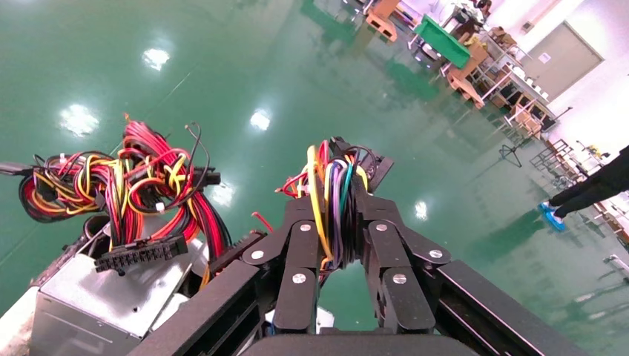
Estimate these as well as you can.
Query: From the camera's point of view, is the spot at pixel column 445, row 131 more than 2 meters away? Write 1 for yes and 0 for no.
Result: 1
Query: From the camera's point of view, is the spot at pixel column 156, row 216 more than 0.3 meters away? Write 1 for yes and 0 for no.
Result: 0
Query: From the camera's point of view, is the spot at pixel column 396, row 127 more than 1 meter away? Write 1 for yes and 0 for no.
Result: 1
Query: From the camera's point of view, is the spot at pixel column 348, row 67 more than 5.3 meters away? Write 1 for yes and 0 for no.
Result: 0
Query: From the camera's point of view, is the spot at pixel column 41, row 15 more than 0.77 meters away? Write 1 for yes and 0 for no.
Result: 1
Query: From the camera's point of view, is the spot at pixel column 157, row 277 more than 0.3 meters away? Write 1 for yes and 0 for no.
Result: 0
Query: How much distance separates the camera from the spot at pixel column 194, row 186, in meters? Tell me briefly.
Result: Looks like 0.2 meters.
